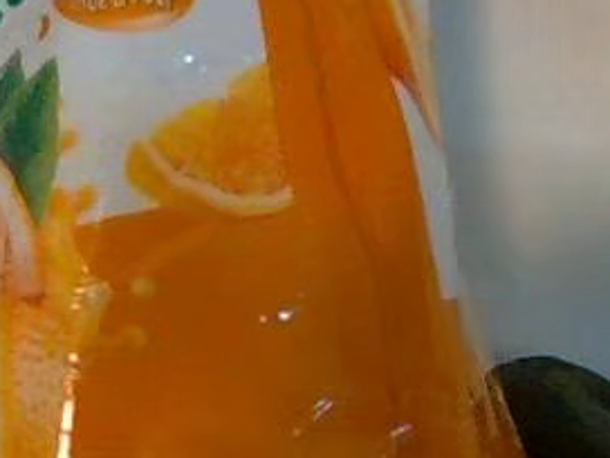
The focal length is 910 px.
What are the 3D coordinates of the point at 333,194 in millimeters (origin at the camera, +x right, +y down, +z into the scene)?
(2, -2, 67)

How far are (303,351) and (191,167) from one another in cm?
1.6

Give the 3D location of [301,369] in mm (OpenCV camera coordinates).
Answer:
(0, 10, 63)

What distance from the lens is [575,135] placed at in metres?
0.119

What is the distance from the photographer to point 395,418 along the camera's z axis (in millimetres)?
64

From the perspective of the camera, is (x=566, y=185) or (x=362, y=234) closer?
(x=362, y=234)

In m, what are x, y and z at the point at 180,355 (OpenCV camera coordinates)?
(-0.009, 0.009, 0.063)

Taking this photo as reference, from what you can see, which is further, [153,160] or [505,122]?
[505,122]

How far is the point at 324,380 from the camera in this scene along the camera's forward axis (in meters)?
0.063

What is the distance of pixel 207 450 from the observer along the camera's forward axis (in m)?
0.061

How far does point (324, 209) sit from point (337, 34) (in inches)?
0.55

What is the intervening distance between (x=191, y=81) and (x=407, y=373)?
0.026 m

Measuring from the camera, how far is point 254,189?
0.066m

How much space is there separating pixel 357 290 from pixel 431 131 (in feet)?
0.055

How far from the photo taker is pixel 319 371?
0.207ft

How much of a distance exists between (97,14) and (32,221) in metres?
0.017

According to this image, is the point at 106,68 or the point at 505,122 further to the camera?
the point at 505,122

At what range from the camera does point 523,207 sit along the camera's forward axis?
119 mm

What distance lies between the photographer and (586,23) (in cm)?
12.1

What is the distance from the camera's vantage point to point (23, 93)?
0.073 meters
